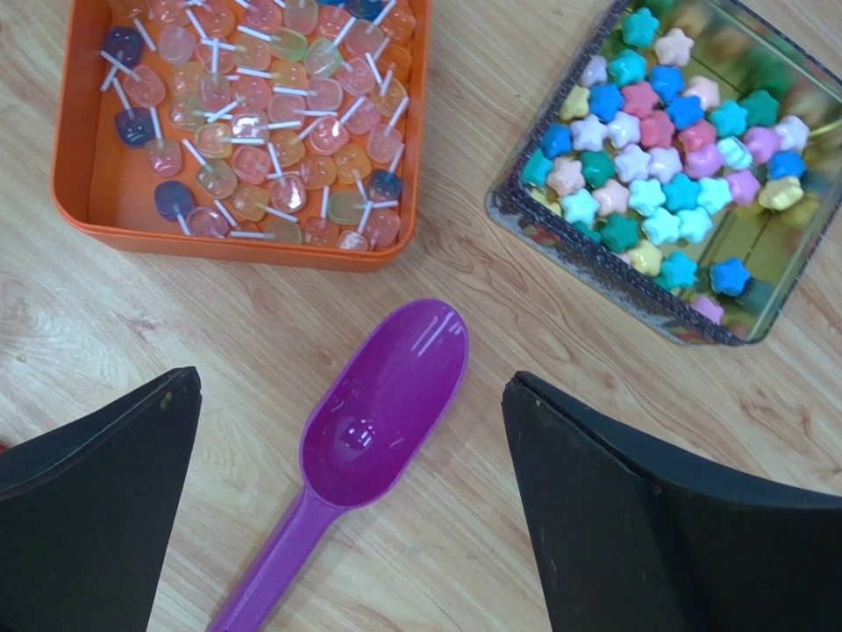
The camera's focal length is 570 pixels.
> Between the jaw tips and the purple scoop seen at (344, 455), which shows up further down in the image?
The purple scoop seen at (344, 455)
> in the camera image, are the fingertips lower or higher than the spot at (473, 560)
Higher
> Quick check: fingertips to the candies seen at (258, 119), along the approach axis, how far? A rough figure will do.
22 centimeters
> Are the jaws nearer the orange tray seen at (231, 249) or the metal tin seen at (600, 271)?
The orange tray
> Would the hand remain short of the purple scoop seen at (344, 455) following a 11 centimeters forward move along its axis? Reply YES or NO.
NO
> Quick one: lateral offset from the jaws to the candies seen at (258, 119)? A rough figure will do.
Left by 5 centimeters
